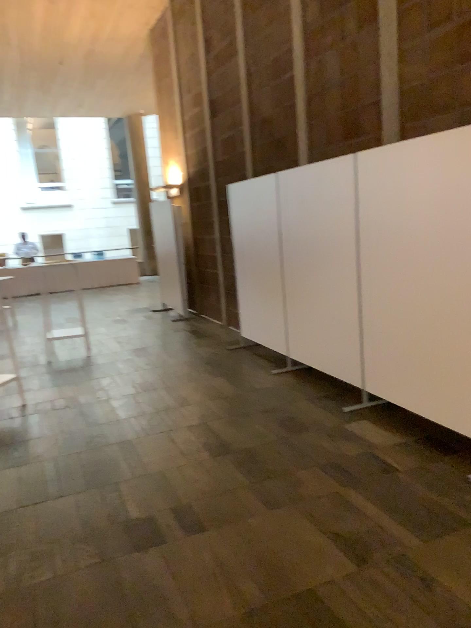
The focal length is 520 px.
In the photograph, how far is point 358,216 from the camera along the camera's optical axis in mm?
3812

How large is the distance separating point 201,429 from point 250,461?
679mm

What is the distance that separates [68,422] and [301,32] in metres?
3.89

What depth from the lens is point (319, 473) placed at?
3.11 metres

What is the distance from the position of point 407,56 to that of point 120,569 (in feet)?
11.4

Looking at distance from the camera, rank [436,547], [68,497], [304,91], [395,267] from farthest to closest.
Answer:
1. [304,91]
2. [395,267]
3. [68,497]
4. [436,547]

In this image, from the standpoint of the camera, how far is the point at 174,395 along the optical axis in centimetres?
473

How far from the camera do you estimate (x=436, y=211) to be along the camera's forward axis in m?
3.08

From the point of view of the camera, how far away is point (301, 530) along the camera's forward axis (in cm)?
257

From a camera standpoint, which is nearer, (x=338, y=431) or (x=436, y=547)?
(x=436, y=547)

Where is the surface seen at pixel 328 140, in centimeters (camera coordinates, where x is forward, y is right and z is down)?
(443, 78, -146)

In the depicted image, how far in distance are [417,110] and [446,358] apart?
163 centimetres

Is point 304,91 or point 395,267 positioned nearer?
point 395,267

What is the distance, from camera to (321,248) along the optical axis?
434 cm

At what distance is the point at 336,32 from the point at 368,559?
379 centimetres

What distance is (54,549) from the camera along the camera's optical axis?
8.48 ft

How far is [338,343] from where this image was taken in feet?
14.2

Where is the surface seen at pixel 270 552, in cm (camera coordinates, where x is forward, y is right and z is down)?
(242, 15, 111)

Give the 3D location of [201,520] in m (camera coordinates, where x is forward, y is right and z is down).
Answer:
(2.73, -0.18, 1.09)

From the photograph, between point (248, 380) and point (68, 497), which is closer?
point (68, 497)

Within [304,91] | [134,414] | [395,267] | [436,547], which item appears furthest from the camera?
[304,91]

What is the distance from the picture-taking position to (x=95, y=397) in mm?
4812

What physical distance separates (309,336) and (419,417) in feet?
4.57
